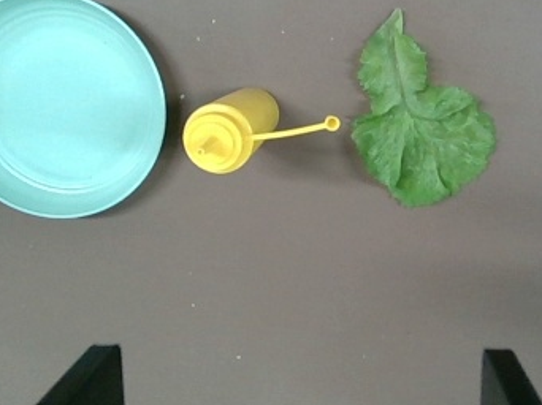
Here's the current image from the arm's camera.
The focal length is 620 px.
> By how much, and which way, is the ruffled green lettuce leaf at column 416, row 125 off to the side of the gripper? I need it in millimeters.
right by 73 millimeters
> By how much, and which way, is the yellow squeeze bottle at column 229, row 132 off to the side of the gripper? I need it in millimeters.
left by 63 millimeters
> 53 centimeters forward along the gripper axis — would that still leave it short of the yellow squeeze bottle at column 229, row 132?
no
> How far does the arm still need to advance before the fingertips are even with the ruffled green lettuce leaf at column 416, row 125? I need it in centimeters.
37.4 centimeters
